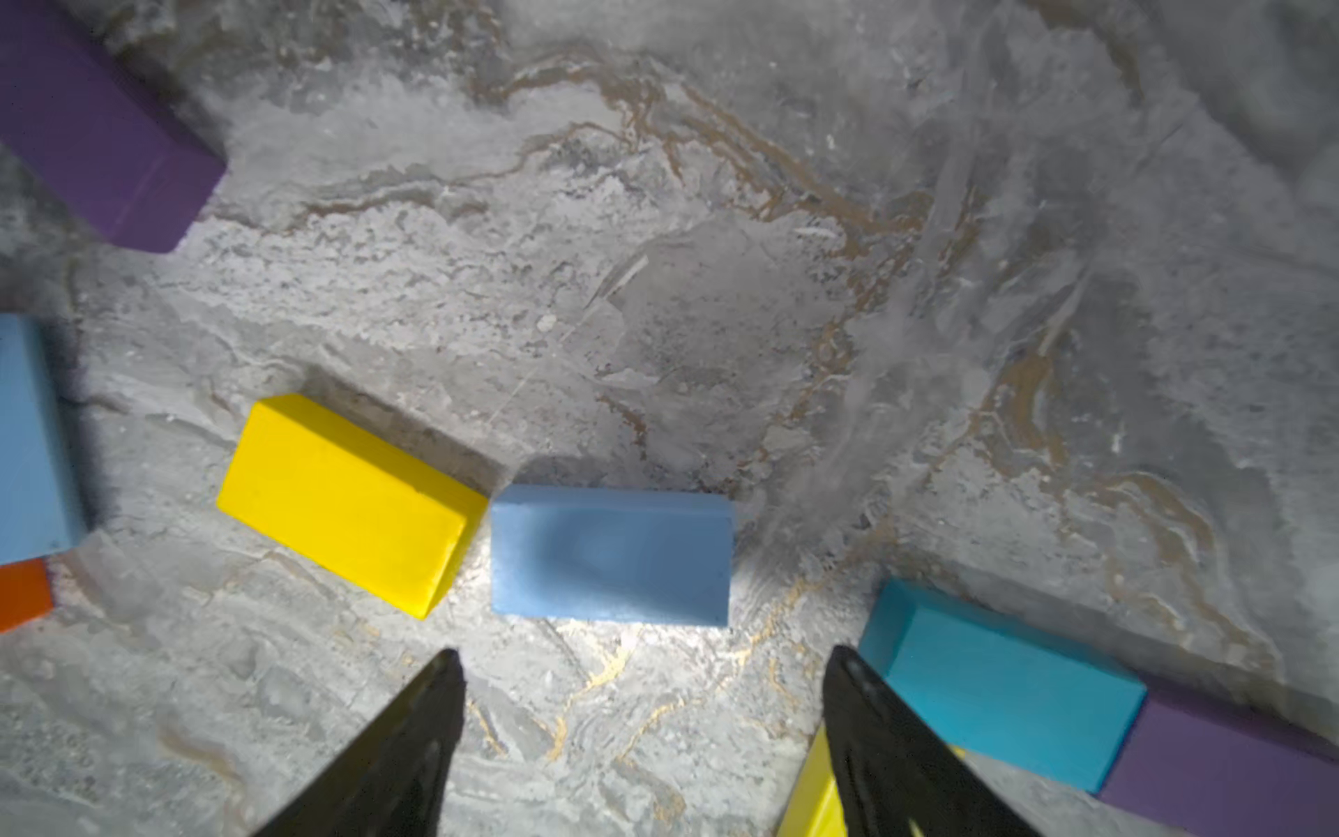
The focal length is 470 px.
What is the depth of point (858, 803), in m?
0.083
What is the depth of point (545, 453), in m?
0.128
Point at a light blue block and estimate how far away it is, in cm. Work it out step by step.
Location: (597, 553)
Opposite edges: (491, 549), (731, 561)
Size in pixels = sqrt((731 - 491)^2 + (561 - 549)^2) = 240 px
Physical size ≈ 5.8 cm
Distance = focal length * physical size / size in pixels = 470 * 5.8 / 240 = 11.4 cm
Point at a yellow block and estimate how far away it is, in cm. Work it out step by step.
Location: (328, 489)
Opposite edges: (240, 441), (459, 561)
Size in pixels = sqrt((459 - 240)^2 + (561 - 441)^2) = 250 px
Physical size ≈ 6.0 cm
Distance = focal length * physical size / size in pixels = 470 * 6.0 / 250 = 11.3 cm
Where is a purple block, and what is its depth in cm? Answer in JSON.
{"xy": [127, 167], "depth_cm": 10.9}
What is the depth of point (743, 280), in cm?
12.2
